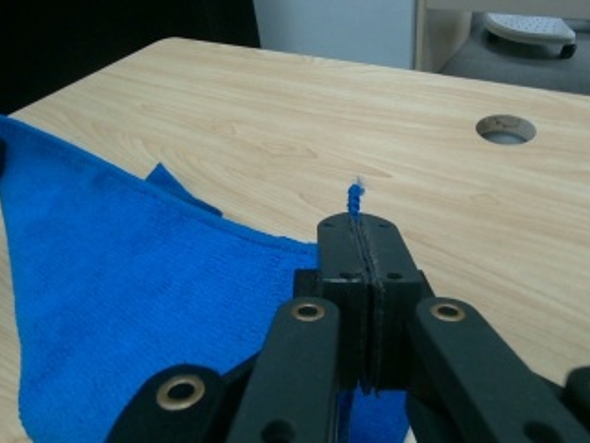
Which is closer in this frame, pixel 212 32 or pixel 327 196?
pixel 327 196

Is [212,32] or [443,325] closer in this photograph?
[443,325]

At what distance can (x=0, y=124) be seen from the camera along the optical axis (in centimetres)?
23.8

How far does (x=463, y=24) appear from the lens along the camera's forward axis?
173.4 cm

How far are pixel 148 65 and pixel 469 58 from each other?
1.55 m

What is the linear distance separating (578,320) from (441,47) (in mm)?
1658

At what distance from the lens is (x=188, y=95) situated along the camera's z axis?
490mm

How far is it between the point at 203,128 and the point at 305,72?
14.9cm

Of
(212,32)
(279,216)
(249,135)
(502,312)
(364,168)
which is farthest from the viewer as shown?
(212,32)

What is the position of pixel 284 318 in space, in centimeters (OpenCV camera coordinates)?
(-0.2, 1.7, 6.9)

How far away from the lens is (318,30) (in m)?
1.68

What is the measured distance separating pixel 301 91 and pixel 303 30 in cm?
143.7

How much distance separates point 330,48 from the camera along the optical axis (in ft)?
5.57

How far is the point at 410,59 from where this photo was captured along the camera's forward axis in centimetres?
150.6

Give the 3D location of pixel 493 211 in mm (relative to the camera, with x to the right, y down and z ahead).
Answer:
(141, -7, 276)

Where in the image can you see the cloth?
(131, 277)

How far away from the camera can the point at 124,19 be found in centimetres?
146.5

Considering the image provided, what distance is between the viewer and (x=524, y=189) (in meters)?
0.29
